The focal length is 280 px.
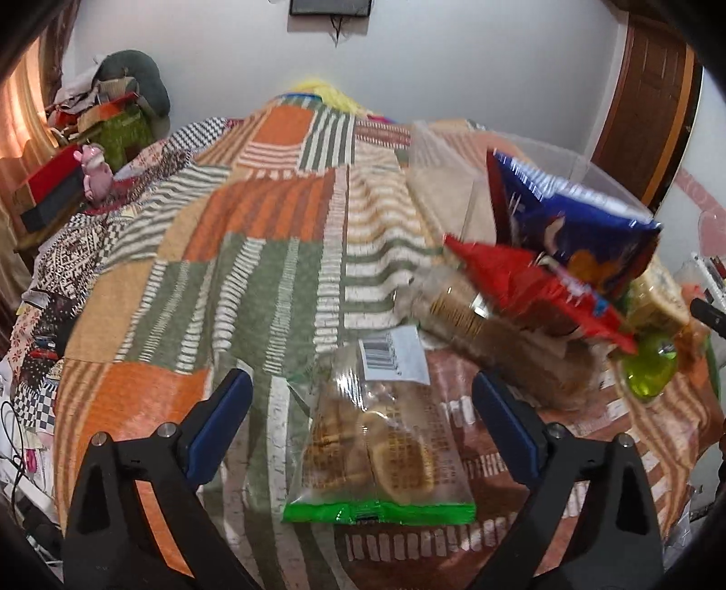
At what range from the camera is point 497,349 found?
0.13m

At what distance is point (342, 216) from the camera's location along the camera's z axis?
26.6cm

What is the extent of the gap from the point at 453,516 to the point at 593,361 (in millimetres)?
108

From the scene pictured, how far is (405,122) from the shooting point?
1405mm

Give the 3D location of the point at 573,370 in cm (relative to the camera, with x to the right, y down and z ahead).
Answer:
(11.0, 4.0, 11.2)

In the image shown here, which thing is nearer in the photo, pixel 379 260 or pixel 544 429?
pixel 544 429

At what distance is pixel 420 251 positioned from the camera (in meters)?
0.21

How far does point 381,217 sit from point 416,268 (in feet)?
0.23

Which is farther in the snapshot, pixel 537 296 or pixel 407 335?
pixel 407 335

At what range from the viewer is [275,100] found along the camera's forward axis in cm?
60.8

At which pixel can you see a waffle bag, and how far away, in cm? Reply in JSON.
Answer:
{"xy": [376, 435], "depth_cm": 9.7}

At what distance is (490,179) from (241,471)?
0.667ft

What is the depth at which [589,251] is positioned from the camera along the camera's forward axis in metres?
0.10

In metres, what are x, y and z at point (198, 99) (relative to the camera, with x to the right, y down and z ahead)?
(-0.915, -1.080, 1.065)

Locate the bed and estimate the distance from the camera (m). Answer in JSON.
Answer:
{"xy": [254, 253], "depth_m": 0.217}

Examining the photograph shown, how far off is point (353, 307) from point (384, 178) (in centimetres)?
18.4

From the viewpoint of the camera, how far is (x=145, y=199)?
1.653ft

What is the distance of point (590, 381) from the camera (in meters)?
0.11
